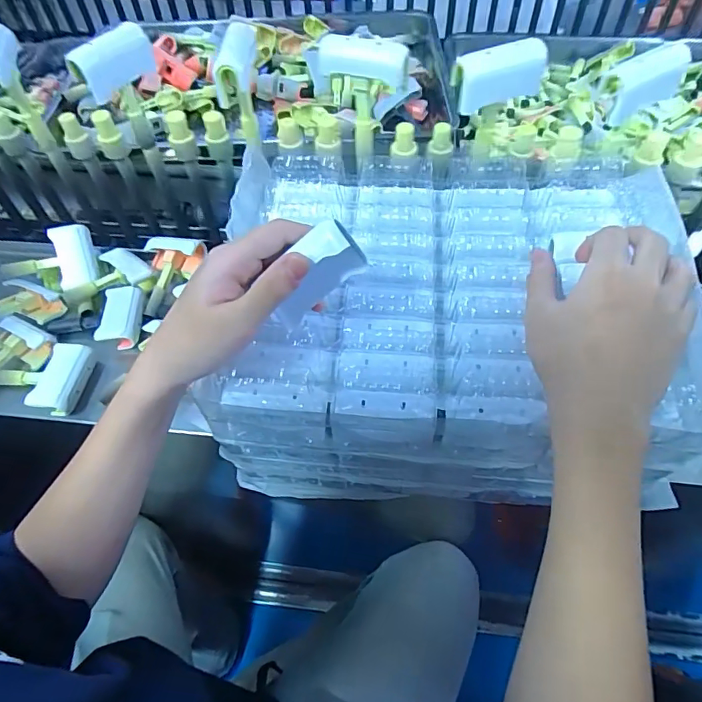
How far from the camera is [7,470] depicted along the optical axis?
1.883 feet

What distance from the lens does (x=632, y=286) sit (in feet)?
0.922

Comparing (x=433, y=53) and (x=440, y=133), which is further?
(x=433, y=53)

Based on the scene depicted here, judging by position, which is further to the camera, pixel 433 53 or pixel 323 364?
pixel 433 53

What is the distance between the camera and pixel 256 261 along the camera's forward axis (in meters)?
0.308

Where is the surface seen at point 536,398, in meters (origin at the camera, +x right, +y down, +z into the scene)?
(0.129, 0.033, 0.338)

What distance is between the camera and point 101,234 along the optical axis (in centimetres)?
62.5

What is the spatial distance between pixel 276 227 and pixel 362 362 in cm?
11.7

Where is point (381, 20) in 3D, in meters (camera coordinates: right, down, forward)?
(0.051, -0.556, 0.814)

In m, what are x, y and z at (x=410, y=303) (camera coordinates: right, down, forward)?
(0.048, -0.038, 0.390)

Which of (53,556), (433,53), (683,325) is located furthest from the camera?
(433,53)

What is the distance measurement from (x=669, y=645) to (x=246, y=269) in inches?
50.85

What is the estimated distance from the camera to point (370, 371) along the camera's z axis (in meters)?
0.357

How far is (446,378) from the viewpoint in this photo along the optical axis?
348mm

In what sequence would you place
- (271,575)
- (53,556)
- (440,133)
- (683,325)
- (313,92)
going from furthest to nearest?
(271,575)
(313,92)
(440,133)
(53,556)
(683,325)

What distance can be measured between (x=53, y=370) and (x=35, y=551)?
20.9cm

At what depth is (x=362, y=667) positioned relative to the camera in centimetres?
54.1

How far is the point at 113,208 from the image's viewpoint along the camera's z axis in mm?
606

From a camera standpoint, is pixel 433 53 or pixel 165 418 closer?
pixel 165 418

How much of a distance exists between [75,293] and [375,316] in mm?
373

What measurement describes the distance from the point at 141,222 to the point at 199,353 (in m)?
0.414

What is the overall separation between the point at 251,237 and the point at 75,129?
318 millimetres

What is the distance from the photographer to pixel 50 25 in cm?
89.6
